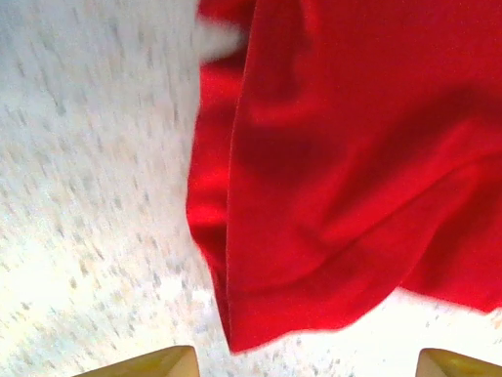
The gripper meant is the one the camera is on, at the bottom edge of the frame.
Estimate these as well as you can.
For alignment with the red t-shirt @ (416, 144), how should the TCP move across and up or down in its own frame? right: 46 millimetres, up: 32 millimetres
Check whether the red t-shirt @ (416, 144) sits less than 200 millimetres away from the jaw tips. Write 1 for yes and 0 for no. 1
